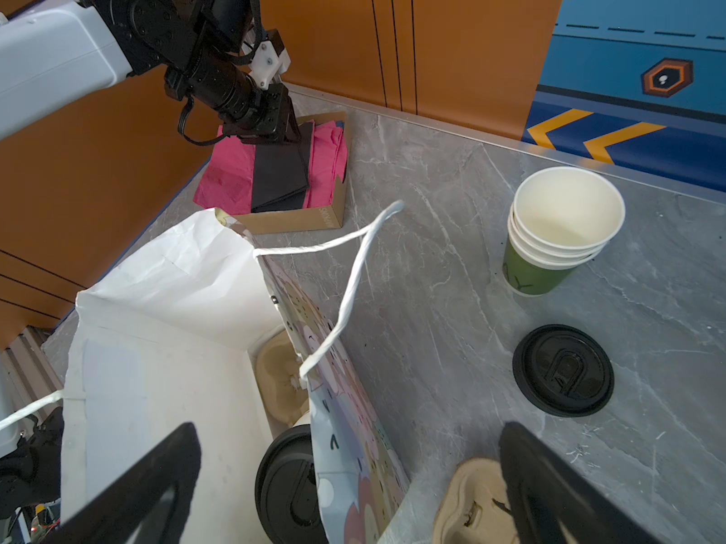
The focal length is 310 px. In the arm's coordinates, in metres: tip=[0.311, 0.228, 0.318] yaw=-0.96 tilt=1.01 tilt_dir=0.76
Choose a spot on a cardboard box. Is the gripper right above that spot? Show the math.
Cardboard box: at (321, 218)
Spot straight below the gripper: (413, 451)
Gap right in the picture ≈ -0.116 m
Gap up in the picture ≈ 0.306 m
Picture right, in the arm's axes = (cos(yaw), sin(yaw)) = (cos(-0.96), sin(-0.96)) = (0.574, -0.819)
Picture up, in the arm's axes = (-sin(yaw), cos(yaw)) = (0.819, 0.574)
Move = gap right × picture right + gap up × picture up = -0.116 × (0.574, -0.819) + 0.306 × (0.819, 0.574) = (0.184, 0.271) m
New position = tip + move = (0.311, 0.228) + (0.184, 0.271) = (0.495, 0.499) m
Distance to move = √(0.184² + 0.271²) = 0.328 m
Lined up (within 0.02 m)? 0.328 ≥ 0.02, so no
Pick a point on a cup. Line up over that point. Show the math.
Cup: at (566, 216)
Spot straight below the gripper: (413, 451)
Gap right in the picture ≈ 0.174 m
Gap up in the picture ≈ 0.188 m
Picture right, in the arm's axes = (cos(yaw), sin(yaw)) = (cos(-0.96), sin(-0.96)) = (0.574, -0.819)
Picture up, in the arm's axes = (-sin(yaw), cos(yaw)) = (0.819, 0.574)
Move = gap right × picture right + gap up × picture up = 0.174 × (0.574, -0.819) + 0.188 × (0.819, 0.574) = (0.254, -0.035) m
New position = tip + move = (0.311, 0.228) + (0.254, -0.035) = (0.565, 0.193) m
Distance to move = √(0.254² + (-0.035)²) = 0.256 m
Lined up before moving (within 0.02 m)? 0.256 ≥ 0.02, so no
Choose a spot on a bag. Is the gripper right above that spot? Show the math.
Bag: at (179, 316)
Spot straight below the gripper: (413, 451)
Gap right in the picture ≈ -0.190 m
Gap up in the picture ≈ 0.098 m
Picture right, in the arm's axes = (cos(yaw), sin(yaw)) = (cos(-0.96), sin(-0.96)) = (0.574, -0.819)
Picture up, in the arm's axes = (-sin(yaw), cos(yaw)) = (0.819, 0.574)
Move = gap right × picture right + gap up × picture up = -0.190 × (0.574, -0.819) + 0.098 × (0.819, 0.574) = (-0.029, 0.212) m
New position = tip + move = (0.311, 0.228) + (-0.029, 0.212) = (0.282, 0.440) m
Distance to move = √((-0.029)² + 0.212²) = 0.214 m
Lined up (within 0.02 m)? 0.214 ≥ 0.02, so no
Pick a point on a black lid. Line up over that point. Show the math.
Black lid: at (563, 369)
Spot straight below the gripper: (413, 451)
Gap right in the picture ≈ 0.164 m
Gap up in the picture ≈ 0.071 m
Picture right, in the arm's axes = (cos(yaw), sin(yaw)) = (cos(-0.96), sin(-0.96)) = (0.574, -0.819)
Picture up, in the arm's axes = (-sin(yaw), cos(yaw)) = (0.819, 0.574)
Move = gap right × picture right + gap up × picture up = 0.164 × (0.574, -0.819) + 0.071 × (0.819, 0.574) = (0.152, -0.094) m
New position = tip + move = (0.311, 0.228) + (0.152, -0.094) = (0.463, 0.134) m
Distance to move = √(0.152² + (-0.094)²) = 0.179 m
Lined up before moving (within 0.02 m)? 0.179 ≥ 0.02, so no
